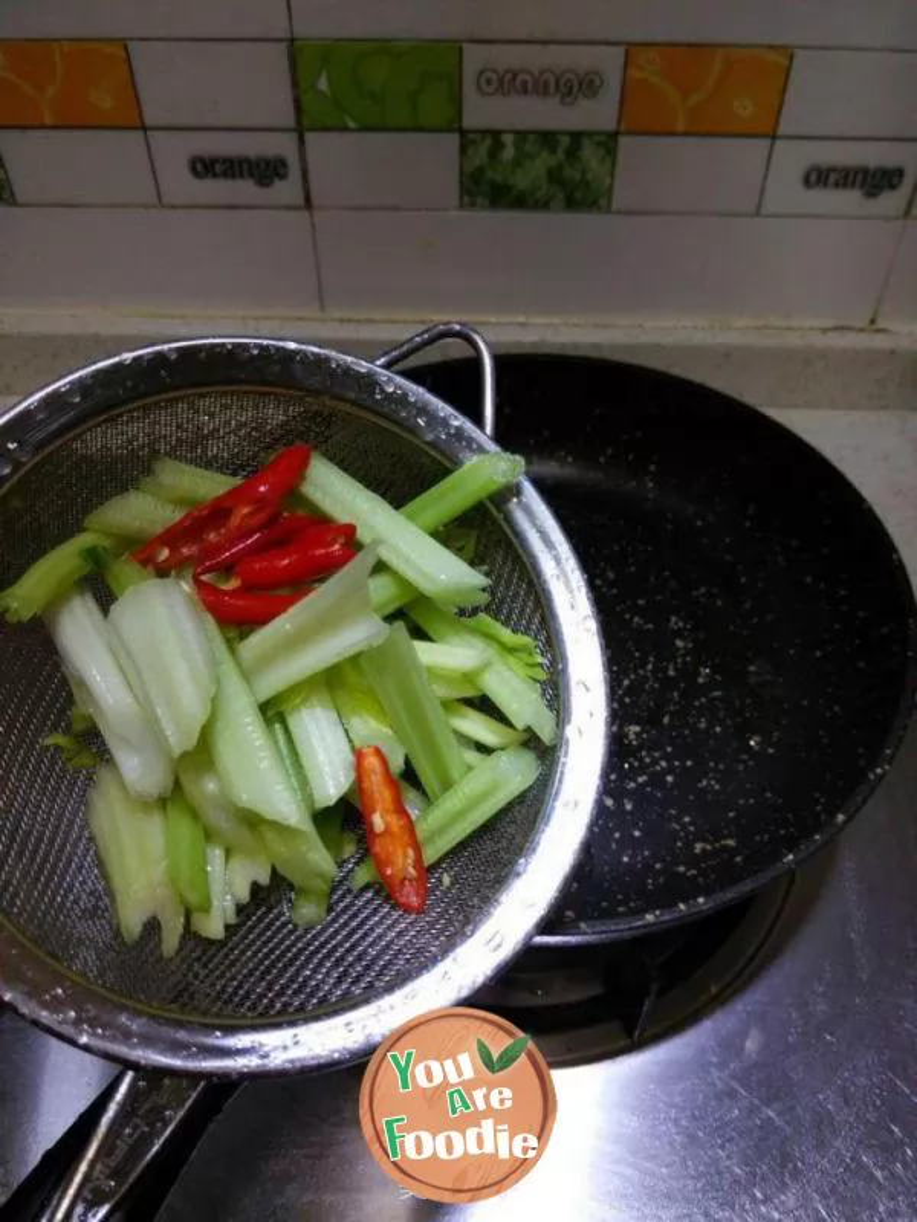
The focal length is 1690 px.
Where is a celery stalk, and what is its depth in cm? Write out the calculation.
Position in the image: (109, 694)
Opposite edges: (63, 598), (159, 796)
Size in the image = √((159 − 63)² + (796 − 598)²) = 220 px
Physical size ≈ 6.0 cm
Distance = focal length × physical size / size in the image = 1690 × 6.0 / 220 = 46.1 cm
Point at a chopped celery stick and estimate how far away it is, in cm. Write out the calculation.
Position in the image: (246, 744)
Opposite edges: (200, 613), (275, 822)
Size in the image = √((275 − 200)² + (822 − 613)²) = 222 px
Physical size ≈ 5.9 cm
Distance = focal length × physical size / size in the image = 1690 × 5.9 / 222 = 44.9 cm
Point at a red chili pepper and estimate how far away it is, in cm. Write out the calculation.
Position in the image: (228, 514)
Opposite edges: (145, 564), (311, 457)
Size in the image = √((311 − 145)² + (564 − 457)²) = 197 px
Physical size ≈ 5.6 cm
Distance = focal length × physical size / size in the image = 1690 × 5.6 / 197 = 48.0 cm
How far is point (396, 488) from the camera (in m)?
0.511
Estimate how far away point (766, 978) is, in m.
0.521
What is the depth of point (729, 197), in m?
0.579
